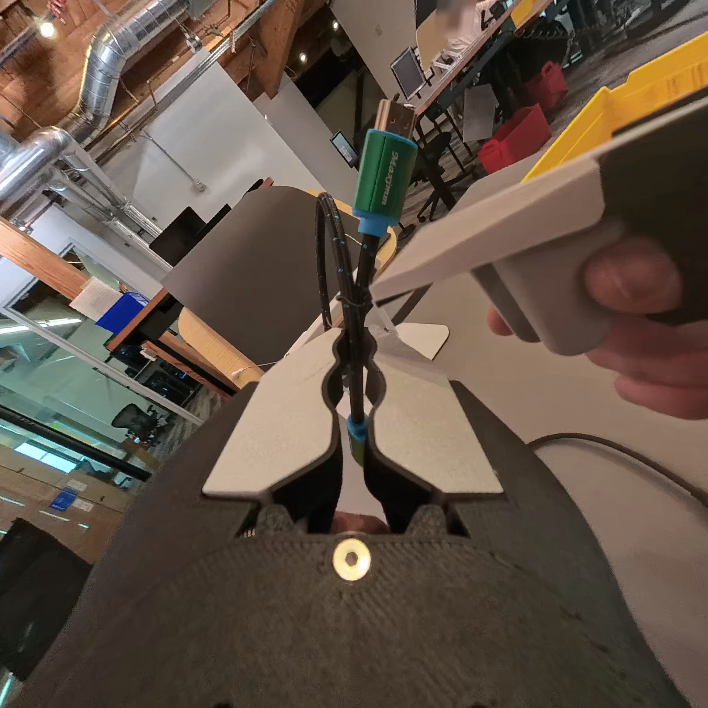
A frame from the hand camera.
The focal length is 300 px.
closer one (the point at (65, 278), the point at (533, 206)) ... point at (533, 206)
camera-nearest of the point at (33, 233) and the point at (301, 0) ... point at (33, 233)
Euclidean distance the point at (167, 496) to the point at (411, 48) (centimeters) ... 389
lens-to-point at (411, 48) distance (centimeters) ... 270
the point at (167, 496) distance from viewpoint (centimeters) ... 6
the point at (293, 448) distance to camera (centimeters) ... 7
